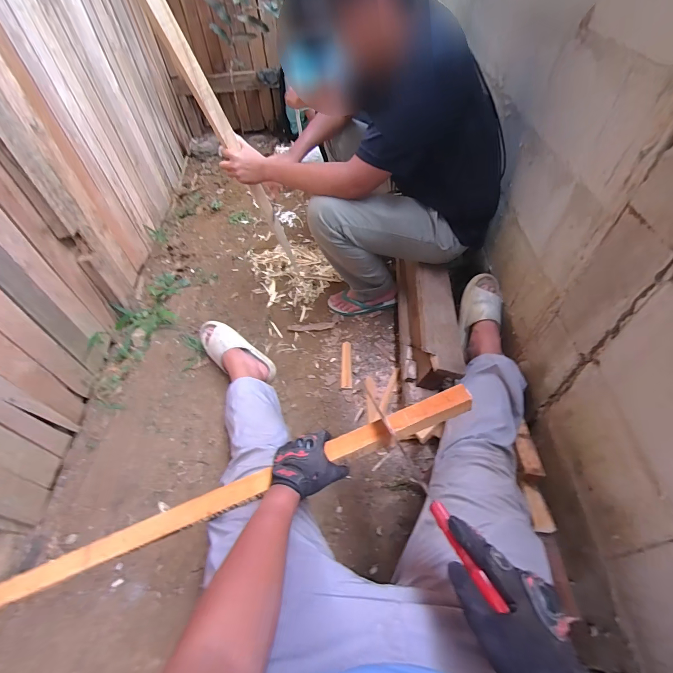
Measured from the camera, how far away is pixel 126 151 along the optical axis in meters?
1.522

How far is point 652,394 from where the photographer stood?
1.699 feet

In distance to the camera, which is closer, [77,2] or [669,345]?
[669,345]

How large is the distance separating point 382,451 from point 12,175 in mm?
1255

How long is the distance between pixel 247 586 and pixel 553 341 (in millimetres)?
756

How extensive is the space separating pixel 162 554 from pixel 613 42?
4.720ft

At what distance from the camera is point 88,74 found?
4.396 feet

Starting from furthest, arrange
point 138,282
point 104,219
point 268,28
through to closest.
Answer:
point 268,28
point 138,282
point 104,219

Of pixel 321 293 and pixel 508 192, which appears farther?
pixel 321 293

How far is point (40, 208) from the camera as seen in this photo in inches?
39.67

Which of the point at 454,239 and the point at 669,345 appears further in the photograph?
the point at 454,239

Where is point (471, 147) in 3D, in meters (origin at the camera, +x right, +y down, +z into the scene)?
(0.355, -0.498, 0.909)

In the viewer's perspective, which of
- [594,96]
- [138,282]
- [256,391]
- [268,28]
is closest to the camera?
[594,96]

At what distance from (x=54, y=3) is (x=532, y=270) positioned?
1801 millimetres

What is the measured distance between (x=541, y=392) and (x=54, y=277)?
1392mm

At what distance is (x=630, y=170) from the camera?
57.0 centimetres

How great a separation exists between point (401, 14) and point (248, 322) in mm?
969

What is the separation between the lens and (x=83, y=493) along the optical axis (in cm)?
100.5

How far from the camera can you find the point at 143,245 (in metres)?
1.578

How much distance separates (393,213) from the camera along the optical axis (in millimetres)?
964

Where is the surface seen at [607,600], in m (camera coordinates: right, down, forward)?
(0.481, 0.469, 0.612)

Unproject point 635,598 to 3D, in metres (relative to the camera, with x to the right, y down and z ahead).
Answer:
(0.473, 0.414, 0.546)

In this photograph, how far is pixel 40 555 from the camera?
35.12 inches
